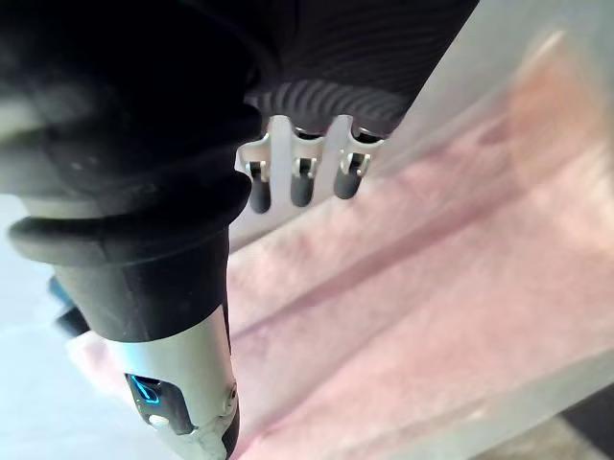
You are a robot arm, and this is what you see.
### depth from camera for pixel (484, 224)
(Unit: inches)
11.7 in

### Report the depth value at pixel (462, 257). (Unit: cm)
30.1 cm

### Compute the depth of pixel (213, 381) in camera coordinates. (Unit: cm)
8.9 cm

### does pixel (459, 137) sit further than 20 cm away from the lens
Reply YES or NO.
YES

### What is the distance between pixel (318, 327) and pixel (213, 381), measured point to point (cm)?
22.2 cm

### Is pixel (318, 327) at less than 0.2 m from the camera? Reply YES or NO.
NO

